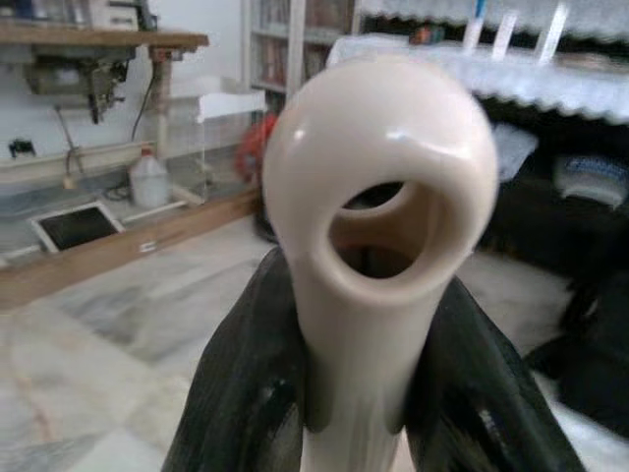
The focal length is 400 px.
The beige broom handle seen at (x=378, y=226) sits 0.069 m from the camera.
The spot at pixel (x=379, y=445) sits 0.075 m from the camera.
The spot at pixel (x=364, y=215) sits 0.068 m from the camera.
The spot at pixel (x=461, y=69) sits 1.194 m from the camera.
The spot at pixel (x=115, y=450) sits 0.820 m from the camera.
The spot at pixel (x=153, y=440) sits 0.838 m from the camera.
